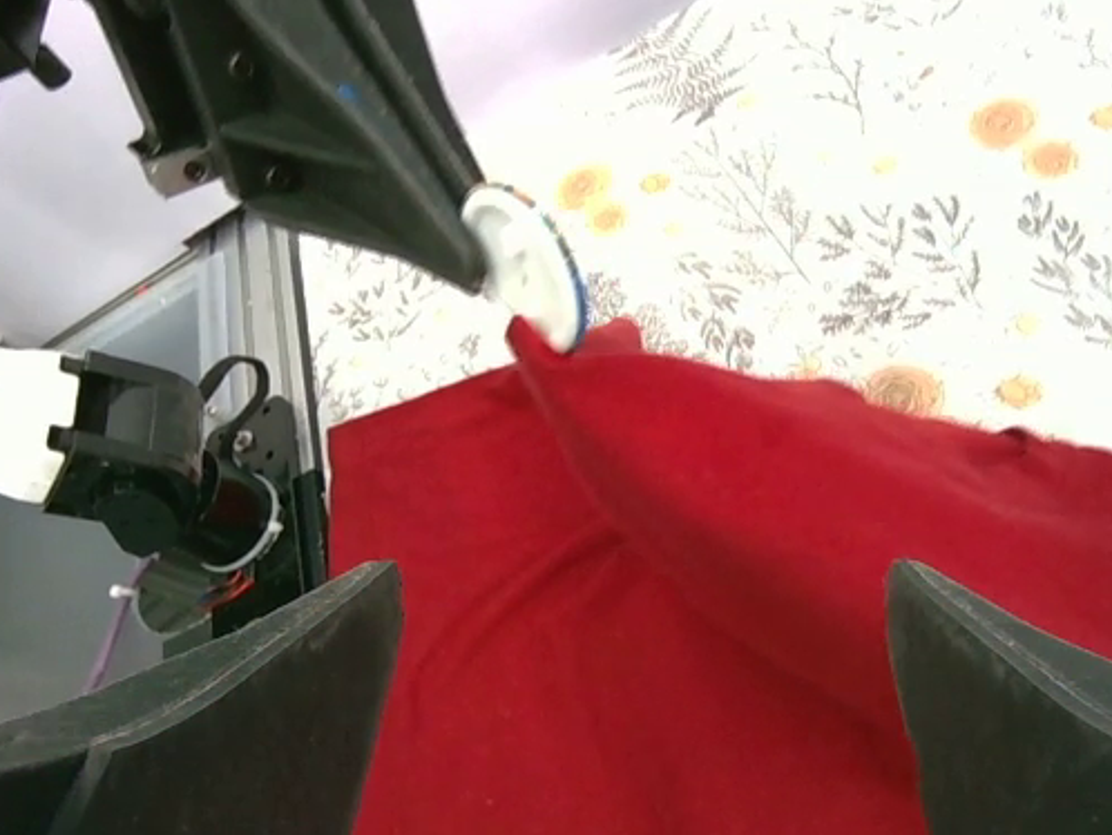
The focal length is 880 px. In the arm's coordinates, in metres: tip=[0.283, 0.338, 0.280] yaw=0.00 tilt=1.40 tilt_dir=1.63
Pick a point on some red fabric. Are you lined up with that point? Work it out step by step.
Red fabric: at (639, 789)
Going straight down, the gripper lands at: (870, 809)
Error right in the image ≈ -0.102 m
Error up in the image ≈ 0.014 m
Image right, in the arm's axes = (cos(yaw), sin(yaw)) = (cos(0.00), sin(0.00)) = (1.000, 0.000)
Image up, in the arm's axes = (-sin(yaw), cos(yaw)) = (0.000, 1.000)
Move = error right × image right + error up × image up = -0.102 × (1.000, 0.000) + 0.014 × (0.000, 1.000) = (-0.102, 0.014) m
New position = tip + move = (0.283, 0.338) + (-0.102, 0.014) = (0.181, 0.352) m
Distance to move = √((-0.102)² + 0.014²) = 0.103 m
Lined up (within 0.02 m)? 0.103 ≥ 0.02, so no
